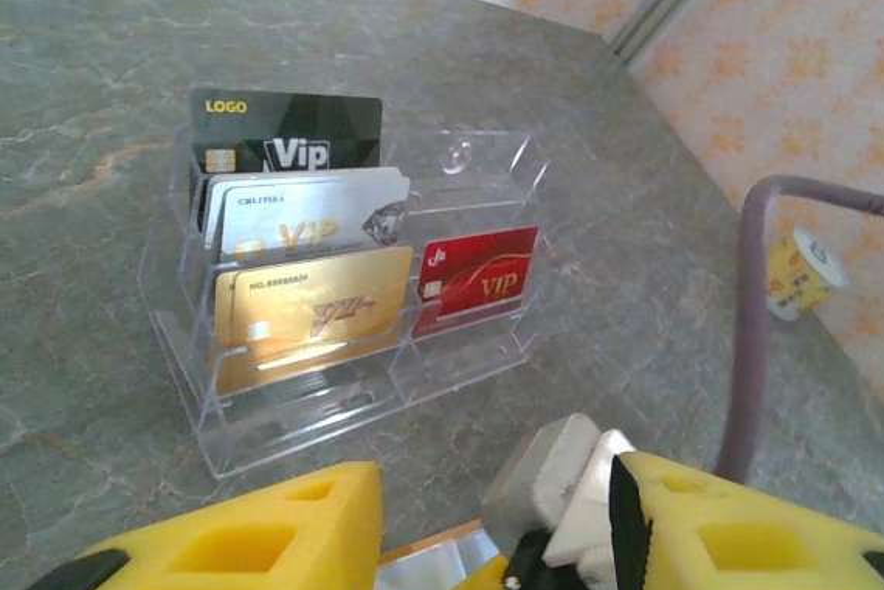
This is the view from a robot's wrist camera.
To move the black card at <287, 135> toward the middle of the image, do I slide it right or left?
right
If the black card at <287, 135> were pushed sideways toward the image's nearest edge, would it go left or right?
left
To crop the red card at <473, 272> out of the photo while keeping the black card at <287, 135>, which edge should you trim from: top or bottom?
bottom
